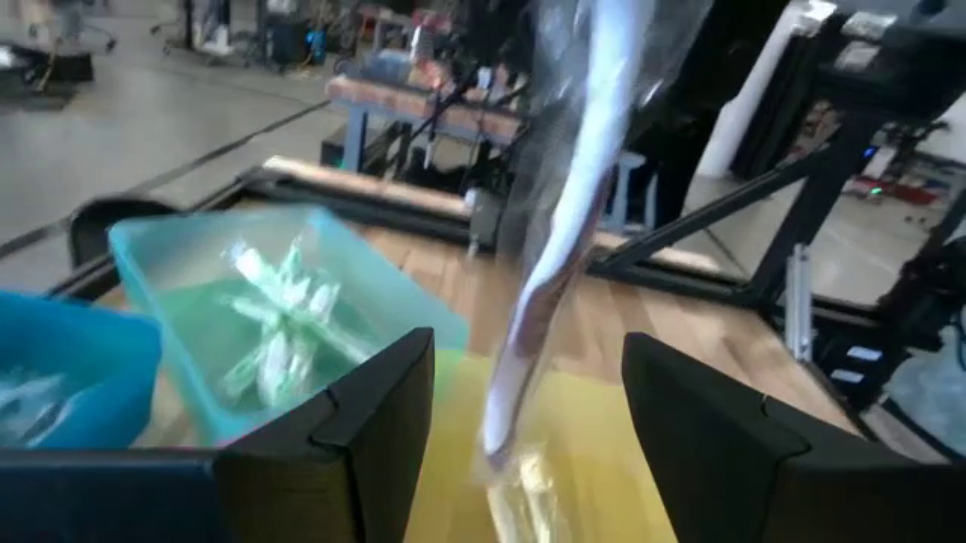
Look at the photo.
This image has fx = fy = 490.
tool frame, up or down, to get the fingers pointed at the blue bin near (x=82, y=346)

down

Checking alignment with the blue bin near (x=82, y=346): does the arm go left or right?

left

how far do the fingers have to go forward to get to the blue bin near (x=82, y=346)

17.9 centimetres

